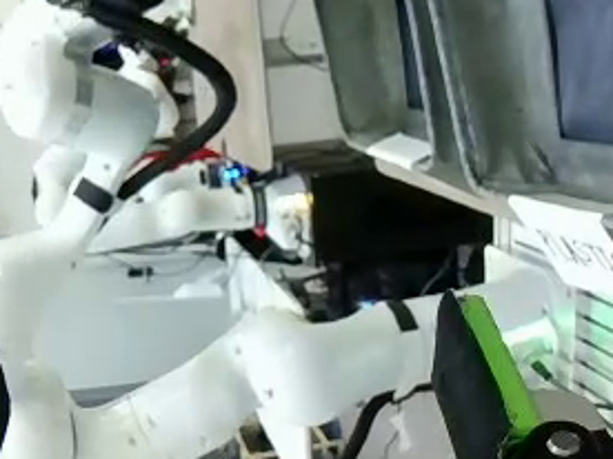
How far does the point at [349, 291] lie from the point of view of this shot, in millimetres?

1699

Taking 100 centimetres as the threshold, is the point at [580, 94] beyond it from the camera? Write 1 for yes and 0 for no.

0

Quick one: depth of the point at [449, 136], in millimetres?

733

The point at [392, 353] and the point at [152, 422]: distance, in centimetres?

25.7

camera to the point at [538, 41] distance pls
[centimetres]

64.6

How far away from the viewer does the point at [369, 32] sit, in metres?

0.914

